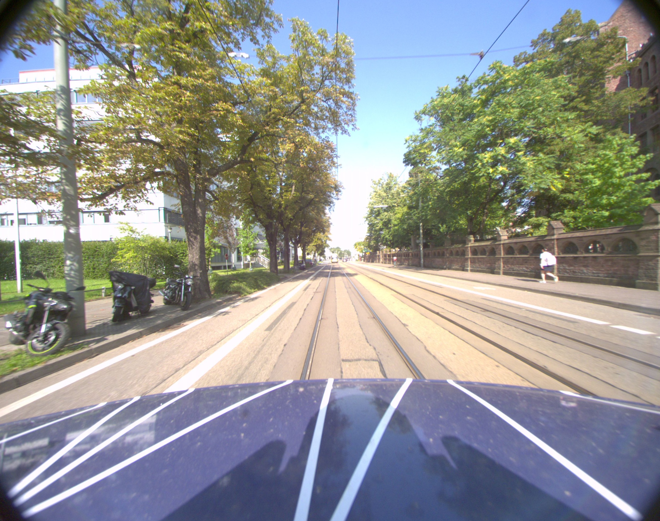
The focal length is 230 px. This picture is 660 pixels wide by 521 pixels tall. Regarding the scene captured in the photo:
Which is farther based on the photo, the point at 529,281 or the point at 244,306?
the point at 529,281

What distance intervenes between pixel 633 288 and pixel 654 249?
148cm

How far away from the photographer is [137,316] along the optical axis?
6.35 metres

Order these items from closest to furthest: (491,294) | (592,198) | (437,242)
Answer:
(491,294) < (592,198) < (437,242)

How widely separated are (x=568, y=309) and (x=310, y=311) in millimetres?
7726

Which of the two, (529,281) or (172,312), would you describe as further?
(529,281)

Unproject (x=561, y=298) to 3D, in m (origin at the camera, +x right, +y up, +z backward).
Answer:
(8.14, -1.26, -8.21)

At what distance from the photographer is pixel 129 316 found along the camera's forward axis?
6.24 m

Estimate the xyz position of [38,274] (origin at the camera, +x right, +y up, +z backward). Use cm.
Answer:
(-2290, -92, -1812)

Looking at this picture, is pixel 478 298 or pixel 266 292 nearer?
pixel 478 298

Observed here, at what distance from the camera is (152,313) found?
7617 millimetres

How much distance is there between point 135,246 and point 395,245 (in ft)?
140

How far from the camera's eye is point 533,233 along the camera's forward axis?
19.9 meters

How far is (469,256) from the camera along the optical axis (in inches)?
710

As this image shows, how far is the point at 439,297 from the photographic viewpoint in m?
9.05

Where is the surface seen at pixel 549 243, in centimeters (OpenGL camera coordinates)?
(1061, 94, -1126)

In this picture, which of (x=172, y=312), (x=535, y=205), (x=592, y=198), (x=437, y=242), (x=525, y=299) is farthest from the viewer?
(x=437, y=242)

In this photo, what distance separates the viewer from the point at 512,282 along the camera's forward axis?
12.2 meters

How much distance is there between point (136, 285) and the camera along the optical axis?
6337 mm

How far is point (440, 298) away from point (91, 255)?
24.1 metres

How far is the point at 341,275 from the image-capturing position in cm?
2216

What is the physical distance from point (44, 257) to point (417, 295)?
88.2ft

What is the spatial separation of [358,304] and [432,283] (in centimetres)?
740
